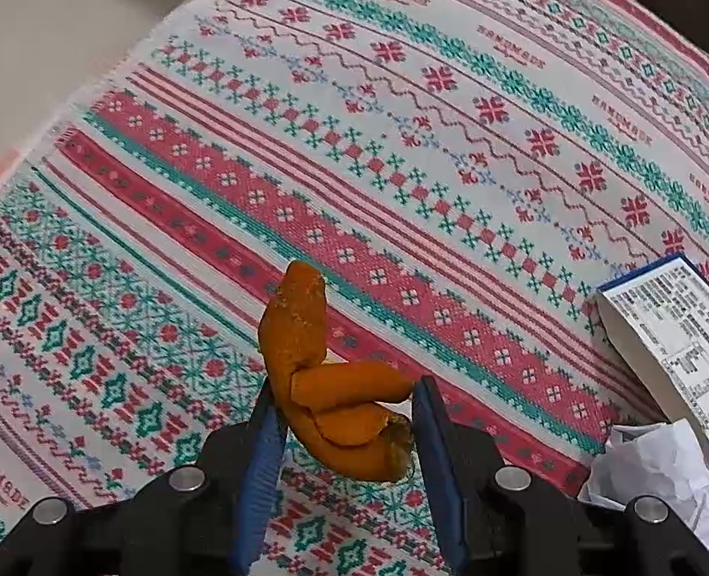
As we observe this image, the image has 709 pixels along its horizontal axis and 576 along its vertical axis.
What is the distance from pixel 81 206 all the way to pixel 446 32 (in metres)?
0.221

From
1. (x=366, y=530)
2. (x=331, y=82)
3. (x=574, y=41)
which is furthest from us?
(x=574, y=41)

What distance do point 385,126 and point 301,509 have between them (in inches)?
7.04

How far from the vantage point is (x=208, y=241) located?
196 mm

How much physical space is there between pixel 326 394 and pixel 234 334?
0.090 metres

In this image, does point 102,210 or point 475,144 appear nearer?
point 102,210

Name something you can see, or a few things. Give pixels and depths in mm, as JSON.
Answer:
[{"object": "curled orange peel", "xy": [330, 390], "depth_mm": 109}, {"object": "patterned tablecloth", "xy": [436, 118], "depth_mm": 223}]

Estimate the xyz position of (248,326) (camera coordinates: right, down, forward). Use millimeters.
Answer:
(-44, 16, 189)

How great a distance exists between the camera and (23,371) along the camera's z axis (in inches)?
6.71

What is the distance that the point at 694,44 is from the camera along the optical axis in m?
0.274

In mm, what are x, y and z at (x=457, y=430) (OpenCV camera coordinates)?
(22, 30, 93)

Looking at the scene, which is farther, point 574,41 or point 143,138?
point 574,41

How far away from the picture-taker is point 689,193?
0.747 feet

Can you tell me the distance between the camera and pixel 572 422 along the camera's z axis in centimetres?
19.1

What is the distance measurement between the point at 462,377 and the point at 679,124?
0.235 m

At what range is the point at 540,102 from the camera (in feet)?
0.757

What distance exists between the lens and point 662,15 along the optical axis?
27.6 cm

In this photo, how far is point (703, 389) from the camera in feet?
0.512
